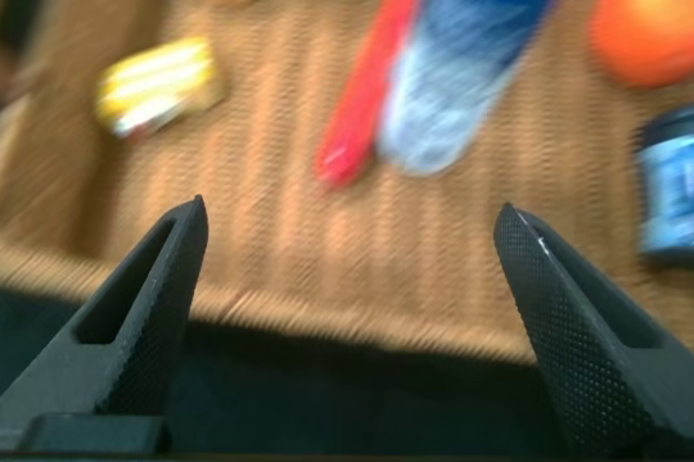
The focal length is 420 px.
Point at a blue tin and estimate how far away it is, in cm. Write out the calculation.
Pixel: (686, 181)
Opposite edges: (685, 108), (685, 265)
Apparent size = 265 - 108 = 157 px
True size ≈ 8.2 cm
Distance from the camera = focal length * true size / apparent size = 420 * 8.2 / 157 = 21.9 cm
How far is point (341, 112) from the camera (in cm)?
24.7
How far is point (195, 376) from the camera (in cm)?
23.7
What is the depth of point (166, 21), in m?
0.293
